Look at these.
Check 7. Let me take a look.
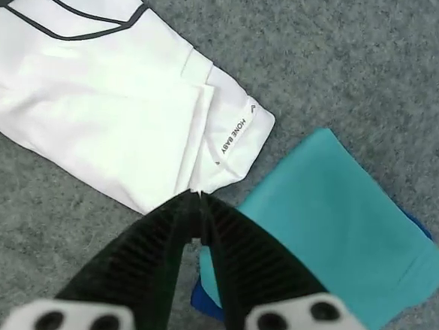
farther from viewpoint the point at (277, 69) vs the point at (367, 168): The point at (367, 168).
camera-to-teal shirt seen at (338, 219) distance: 0.253 m.
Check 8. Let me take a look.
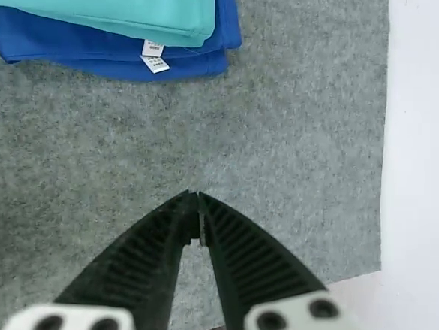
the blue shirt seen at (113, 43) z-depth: 0.231 m.
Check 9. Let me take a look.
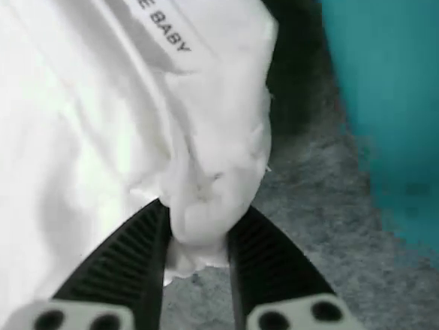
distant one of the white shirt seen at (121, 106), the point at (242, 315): The white shirt seen at (121, 106).
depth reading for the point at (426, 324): 0.177 m.
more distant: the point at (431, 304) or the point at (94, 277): The point at (431, 304).
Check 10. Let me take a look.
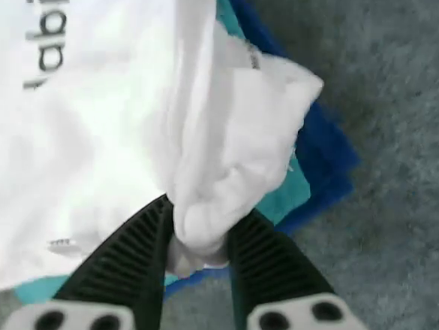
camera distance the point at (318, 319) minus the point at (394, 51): -0.119 m.
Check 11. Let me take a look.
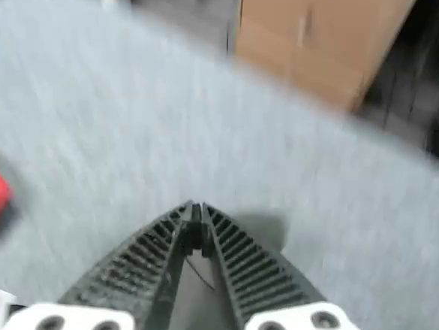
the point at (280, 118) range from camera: 0.453 m.
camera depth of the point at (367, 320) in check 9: 0.178 m.
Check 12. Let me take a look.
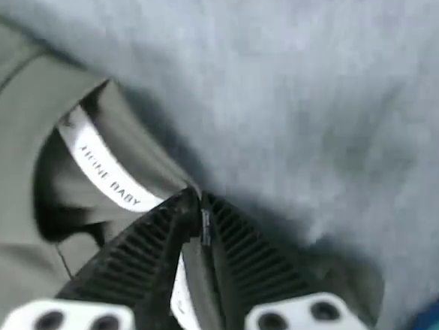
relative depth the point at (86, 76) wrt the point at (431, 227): -0.034 m.
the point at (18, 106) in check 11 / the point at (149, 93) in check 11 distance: 0.182 m.
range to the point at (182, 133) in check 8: 0.291 m.
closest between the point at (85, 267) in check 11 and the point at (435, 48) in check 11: The point at (85, 267) in check 11.
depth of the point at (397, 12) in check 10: 0.193 m.
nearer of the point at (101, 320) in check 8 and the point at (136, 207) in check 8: The point at (101, 320) in check 8.
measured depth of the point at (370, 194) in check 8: 0.424 m.
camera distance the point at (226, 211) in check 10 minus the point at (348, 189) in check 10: -0.087 m.
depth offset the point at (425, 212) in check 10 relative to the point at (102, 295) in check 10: 0.130 m.
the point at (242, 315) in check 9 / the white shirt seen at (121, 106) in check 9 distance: 0.075 m.
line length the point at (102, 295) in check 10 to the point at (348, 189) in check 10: 0.155 m.
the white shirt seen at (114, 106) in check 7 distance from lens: 0.232 m.
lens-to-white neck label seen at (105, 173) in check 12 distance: 0.124 m.
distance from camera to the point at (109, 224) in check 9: 0.137 m.
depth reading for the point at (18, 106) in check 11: 0.476 m.
